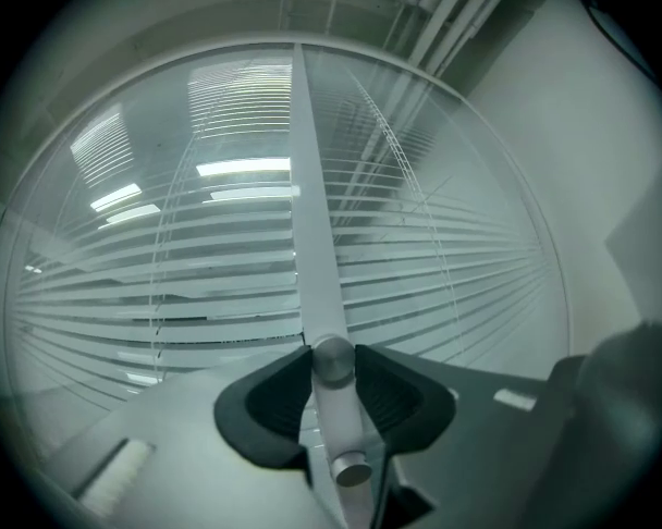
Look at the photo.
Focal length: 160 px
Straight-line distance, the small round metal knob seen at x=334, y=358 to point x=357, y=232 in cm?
approximately 12.7 cm
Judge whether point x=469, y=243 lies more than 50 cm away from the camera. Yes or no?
no
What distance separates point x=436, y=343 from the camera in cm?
approximately 16.0 cm
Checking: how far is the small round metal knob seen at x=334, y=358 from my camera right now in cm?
approximately 9.8 cm
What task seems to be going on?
The gripper seems to be reaching for a round grey knob on a pale upright bar.
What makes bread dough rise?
Yeast
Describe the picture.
A fisheye view shows black gripper jaws in front of a pale bar with round grey fittings, with glass panels, slatted blinds and reflected ceiling lights behind.
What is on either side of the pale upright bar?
Glass panels with blinds
